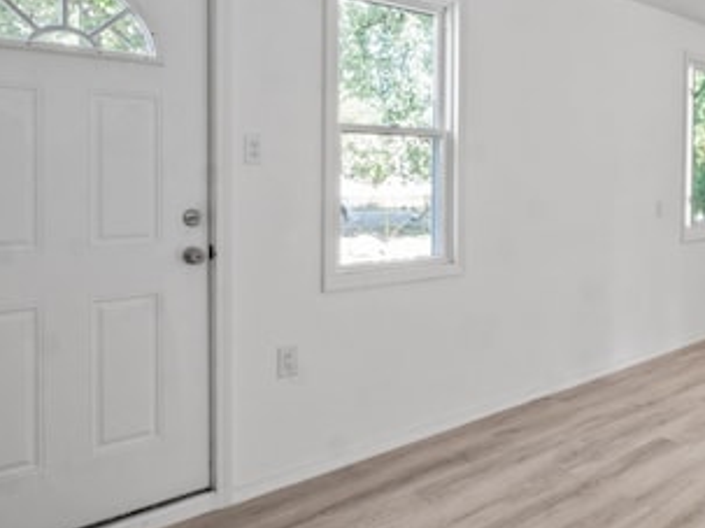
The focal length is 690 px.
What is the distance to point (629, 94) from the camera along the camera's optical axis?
4183 mm

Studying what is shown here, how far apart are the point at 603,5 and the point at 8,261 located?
3.40 meters

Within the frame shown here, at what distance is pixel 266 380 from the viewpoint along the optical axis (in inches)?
118

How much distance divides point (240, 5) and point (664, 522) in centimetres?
253

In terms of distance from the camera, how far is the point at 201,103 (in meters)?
2.75

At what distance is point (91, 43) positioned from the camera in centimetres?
255

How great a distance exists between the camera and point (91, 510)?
8.99 feet

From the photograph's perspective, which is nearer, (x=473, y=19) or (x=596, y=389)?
(x=473, y=19)

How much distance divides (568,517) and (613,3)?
310 centimetres

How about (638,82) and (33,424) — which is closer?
(33,424)

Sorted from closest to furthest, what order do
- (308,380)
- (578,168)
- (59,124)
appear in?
(59,124) < (308,380) < (578,168)

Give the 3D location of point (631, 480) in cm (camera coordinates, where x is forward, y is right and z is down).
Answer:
(282, 118, 91)

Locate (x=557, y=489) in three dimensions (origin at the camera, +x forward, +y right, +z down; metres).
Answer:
(2.80, 0.85, 0.92)

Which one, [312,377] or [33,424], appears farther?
[312,377]

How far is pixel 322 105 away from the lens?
298 cm

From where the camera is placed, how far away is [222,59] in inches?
107

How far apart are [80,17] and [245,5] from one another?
58cm

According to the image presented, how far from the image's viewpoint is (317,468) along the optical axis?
124 inches

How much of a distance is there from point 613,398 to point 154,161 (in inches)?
107

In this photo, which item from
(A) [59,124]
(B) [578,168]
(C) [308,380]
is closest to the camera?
(A) [59,124]

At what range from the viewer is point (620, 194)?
4.20 metres

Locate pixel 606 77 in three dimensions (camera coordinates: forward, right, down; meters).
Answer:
(4.03, 1.59, -1.17)

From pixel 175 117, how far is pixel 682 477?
2.49 meters
